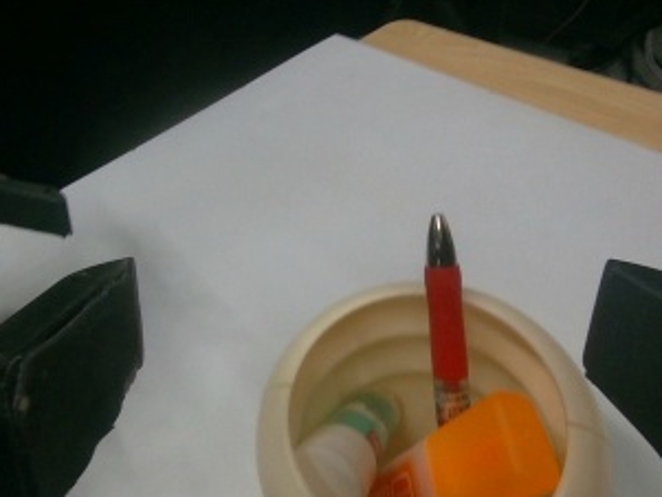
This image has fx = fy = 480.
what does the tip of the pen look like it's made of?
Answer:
It looks like shiny metal.
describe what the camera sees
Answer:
A round cream holder with a red pen, an orange item and a white tube-like item in it sits on a white surface, with dark gripper fingers at the sides.
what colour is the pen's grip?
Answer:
Red
For this image, determine the depth of the red pen near (443, 319). Give it in centimeters. Return JSON.
Answer:
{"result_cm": 15.1}
